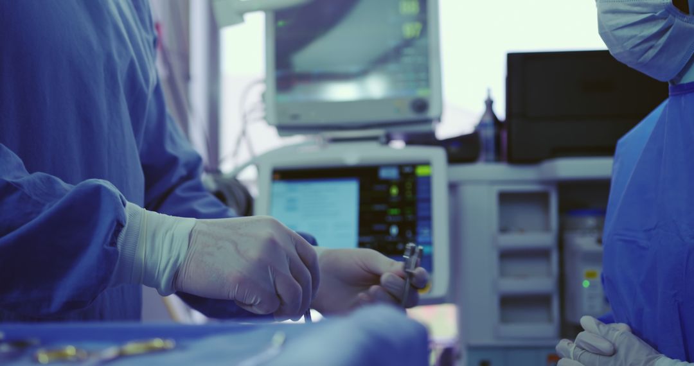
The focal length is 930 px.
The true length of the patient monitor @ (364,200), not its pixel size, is 36 centimeters.
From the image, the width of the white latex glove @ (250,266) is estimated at 10 centimeters.
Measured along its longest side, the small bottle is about 14 centimeters.
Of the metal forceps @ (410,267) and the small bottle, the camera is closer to the metal forceps.
